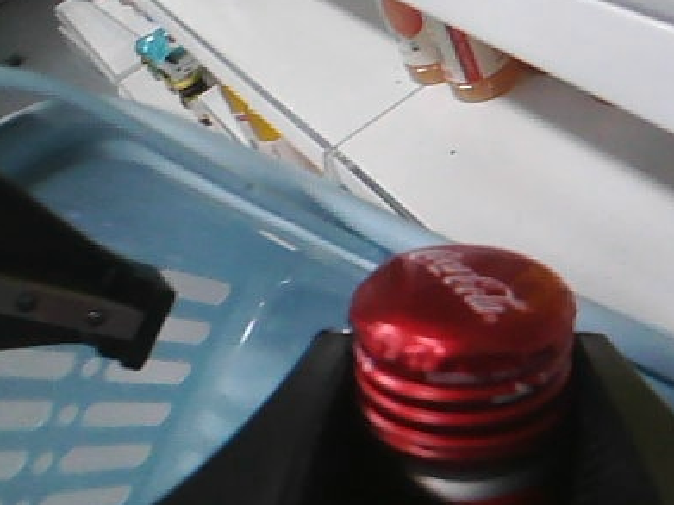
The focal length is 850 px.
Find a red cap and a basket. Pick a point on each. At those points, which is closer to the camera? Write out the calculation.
Red cap: pixel (462, 326), depth ≈ 9.6 cm
Basket: pixel (40, 447), depth ≈ 32.0 cm
Comparison: 9.6 < 32.0
Answer: red cap
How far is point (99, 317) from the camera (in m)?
0.229
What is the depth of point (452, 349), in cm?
9.4
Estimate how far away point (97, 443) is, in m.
0.339
